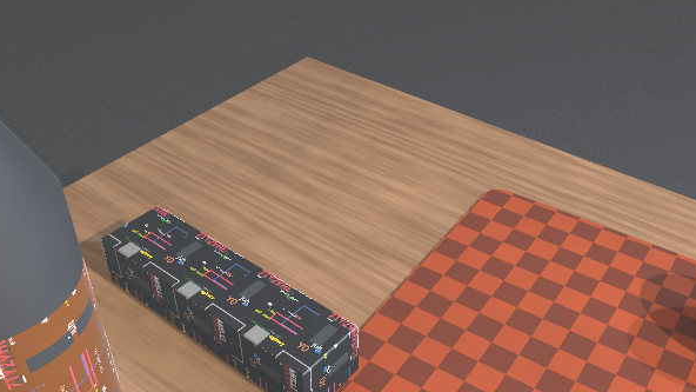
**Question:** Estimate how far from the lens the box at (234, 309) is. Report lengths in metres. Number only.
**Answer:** 0.455

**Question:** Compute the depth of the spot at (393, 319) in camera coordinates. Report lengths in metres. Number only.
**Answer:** 0.499

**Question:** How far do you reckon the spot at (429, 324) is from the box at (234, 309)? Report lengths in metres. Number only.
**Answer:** 0.129

